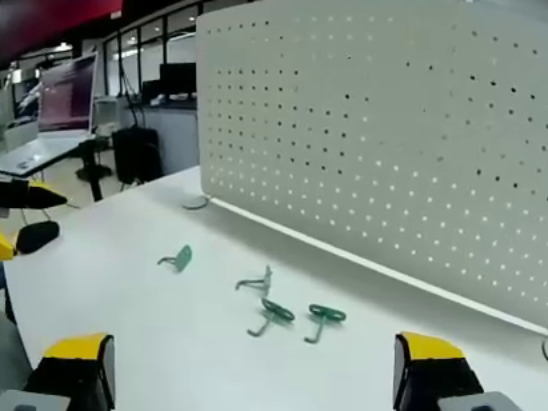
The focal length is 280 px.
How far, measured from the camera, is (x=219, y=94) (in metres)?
0.457

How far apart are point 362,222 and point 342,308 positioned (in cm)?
12.5

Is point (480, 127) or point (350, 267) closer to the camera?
point (480, 127)

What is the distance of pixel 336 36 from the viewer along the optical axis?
30.6 centimetres

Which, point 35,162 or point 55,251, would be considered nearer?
point 55,251

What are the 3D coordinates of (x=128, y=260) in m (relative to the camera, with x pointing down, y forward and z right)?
(0.083, 0.376, -0.216)

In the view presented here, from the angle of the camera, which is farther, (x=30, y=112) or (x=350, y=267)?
(x=30, y=112)

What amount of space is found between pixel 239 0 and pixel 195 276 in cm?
436.1

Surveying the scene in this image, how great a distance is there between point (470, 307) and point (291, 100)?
0.389m

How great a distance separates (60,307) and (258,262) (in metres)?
0.286

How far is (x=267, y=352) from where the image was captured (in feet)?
0.848

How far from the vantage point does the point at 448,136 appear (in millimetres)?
271

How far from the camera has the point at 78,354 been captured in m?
0.073

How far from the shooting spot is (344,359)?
25.2cm

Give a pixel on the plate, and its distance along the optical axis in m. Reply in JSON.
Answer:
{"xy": [423, 144], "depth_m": 0.294}

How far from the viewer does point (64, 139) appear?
2.125 ft

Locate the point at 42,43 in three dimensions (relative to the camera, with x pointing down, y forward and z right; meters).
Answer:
(-0.461, 0.482, -0.634)

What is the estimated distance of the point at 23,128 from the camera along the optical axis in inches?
100.00
